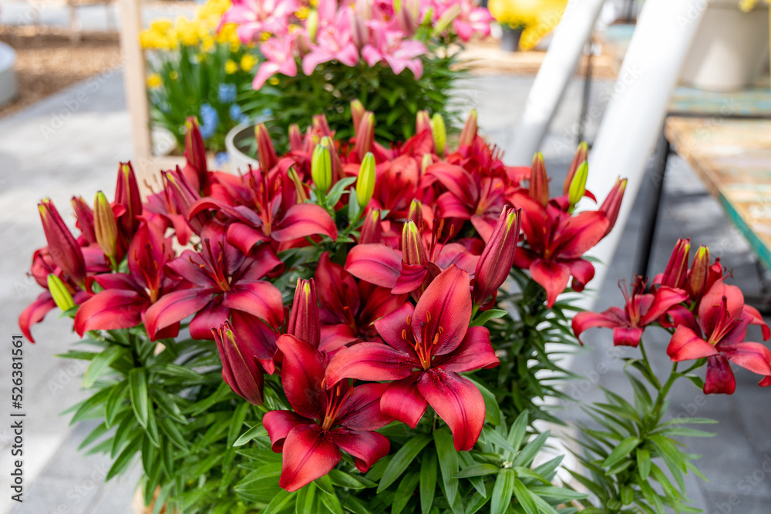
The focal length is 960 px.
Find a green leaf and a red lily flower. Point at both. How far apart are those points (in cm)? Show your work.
Green leaf: at (447, 461), depth ≈ 93.1 cm
Red lily flower: at (426, 358), depth ≈ 86.1 cm
Offset in the image plane ≈ 11.1 cm
Depth offset = 93.1 − 86.1 = 7.0 cm
Distance = √(offset in the image plane² + depth offset²) = √(11.1² + 7.0²) = 13.1 cm
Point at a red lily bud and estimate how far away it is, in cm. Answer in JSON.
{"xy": [496, 256], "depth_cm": 87.7}
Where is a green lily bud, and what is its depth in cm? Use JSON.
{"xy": [106, 226], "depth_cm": 98.9}
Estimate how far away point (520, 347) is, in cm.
109.6
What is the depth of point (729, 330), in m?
0.985
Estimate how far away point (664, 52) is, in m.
1.312
